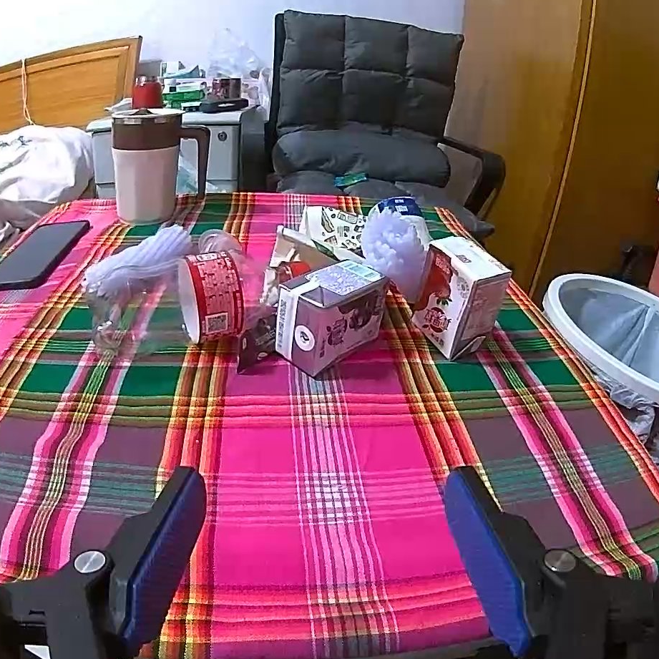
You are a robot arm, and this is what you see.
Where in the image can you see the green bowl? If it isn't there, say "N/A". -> N/A
Where in the image do you see the white bin, and how far from the camera (in cm)? If it isn't there, say "N/A". -> [642, 343], 45.4 cm
Where in the image can you see the red-and-white carton? If it isn't there, say "N/A". -> [459, 297]
Do you have the black phone in sight? Reply YES or NO. -> YES
What's the camera depth reading for the plaid table at [320, 472], in cm? If it isn't there, say "N/A". -> Roughly 21.5 cm
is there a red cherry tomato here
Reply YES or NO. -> NO
